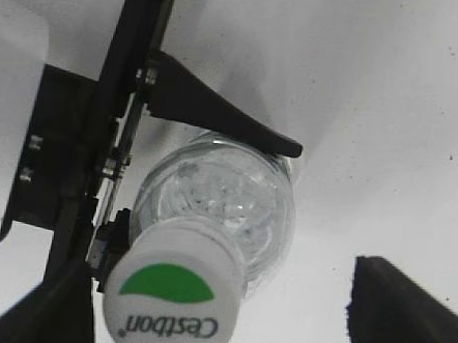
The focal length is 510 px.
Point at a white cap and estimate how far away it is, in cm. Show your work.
Position in the image: (174, 291)
Edge pixels: (110, 276), (237, 310)
Size in pixels = sqrt((237 - 110)^2 + (310 - 276)^2) = 131 px
True size: about 3.0 cm
Depth = focal length * true size / size in pixels = 510 * 3.0 / 131 = 11.7 cm
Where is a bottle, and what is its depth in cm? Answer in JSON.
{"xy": [231, 220], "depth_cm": 17.0}
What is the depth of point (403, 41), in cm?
26.6
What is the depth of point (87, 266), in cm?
11.6
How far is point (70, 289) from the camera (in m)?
0.104
